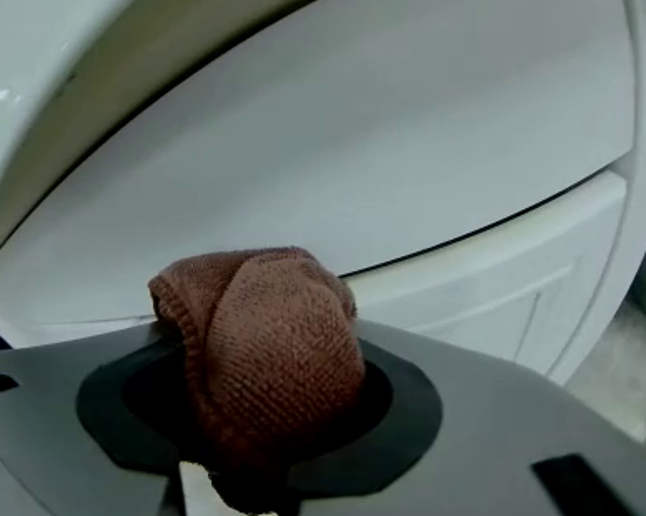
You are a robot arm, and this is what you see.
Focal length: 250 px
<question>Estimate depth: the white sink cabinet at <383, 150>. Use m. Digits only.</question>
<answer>0.066</answer>
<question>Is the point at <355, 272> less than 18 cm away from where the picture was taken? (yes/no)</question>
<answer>Yes.</answer>
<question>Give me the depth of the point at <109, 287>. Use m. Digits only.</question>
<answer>0.115</answer>
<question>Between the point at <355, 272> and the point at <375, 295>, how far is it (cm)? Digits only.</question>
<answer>1.6</answer>
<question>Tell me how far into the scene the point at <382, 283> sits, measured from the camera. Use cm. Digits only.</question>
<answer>11.1</answer>
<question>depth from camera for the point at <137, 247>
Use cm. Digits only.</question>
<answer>9.2</answer>
